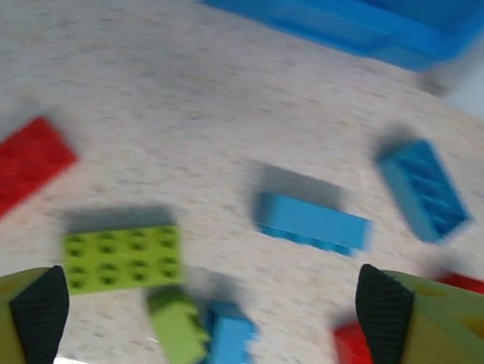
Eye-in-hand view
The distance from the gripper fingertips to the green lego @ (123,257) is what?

0.125 meters

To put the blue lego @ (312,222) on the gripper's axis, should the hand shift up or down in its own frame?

down

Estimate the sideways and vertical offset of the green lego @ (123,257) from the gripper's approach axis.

left 0.048 meters, down 0.073 meters

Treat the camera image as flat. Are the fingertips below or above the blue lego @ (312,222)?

below

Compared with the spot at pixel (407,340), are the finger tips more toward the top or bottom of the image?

top

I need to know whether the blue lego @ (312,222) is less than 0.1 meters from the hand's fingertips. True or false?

false

